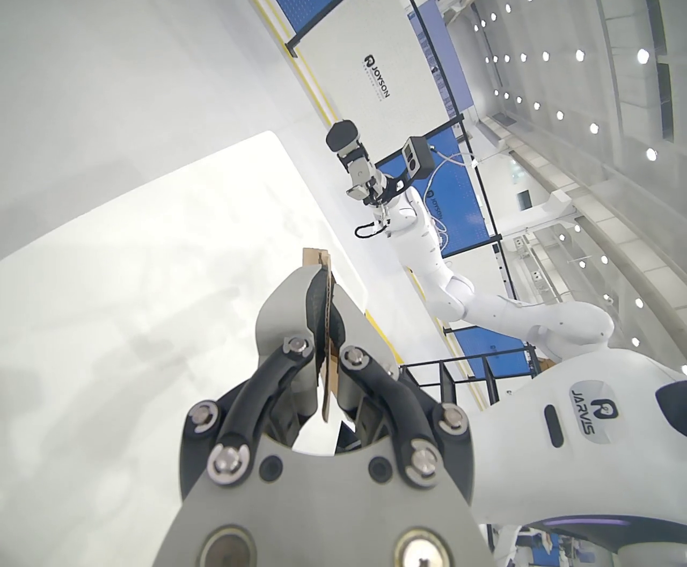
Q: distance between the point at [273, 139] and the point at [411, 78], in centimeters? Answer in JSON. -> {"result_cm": 243.9}
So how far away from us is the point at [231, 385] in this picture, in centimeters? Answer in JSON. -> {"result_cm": 38.3}
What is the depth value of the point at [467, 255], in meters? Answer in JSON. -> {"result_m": 3.299}
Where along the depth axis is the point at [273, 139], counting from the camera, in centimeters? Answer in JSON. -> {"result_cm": 66.0}
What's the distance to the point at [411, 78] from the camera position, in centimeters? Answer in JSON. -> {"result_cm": 229.0}
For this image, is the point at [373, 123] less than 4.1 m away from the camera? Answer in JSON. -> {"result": true}
